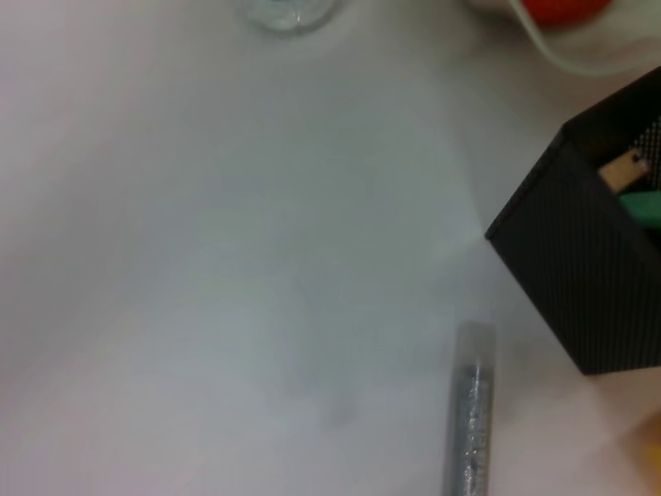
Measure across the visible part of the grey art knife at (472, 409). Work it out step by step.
True size ~ 1.7 cm
Edges: (448, 408), (491, 411)
Apparent size = sqrt((491 - 448)**2 + (411 - 408)**2) = 43 px
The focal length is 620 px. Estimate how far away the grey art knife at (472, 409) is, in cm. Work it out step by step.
Distance from the camera = focal length * true size / apparent size = 620 * 1.7 / 43 = 24.5 cm
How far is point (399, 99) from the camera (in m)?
0.288
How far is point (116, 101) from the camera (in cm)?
29.3
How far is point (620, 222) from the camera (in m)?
0.167
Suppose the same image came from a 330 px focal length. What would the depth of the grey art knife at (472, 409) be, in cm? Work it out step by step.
Distance from the camera = focal length * true size / apparent size = 330 * 1.7 / 43 = 13.0 cm
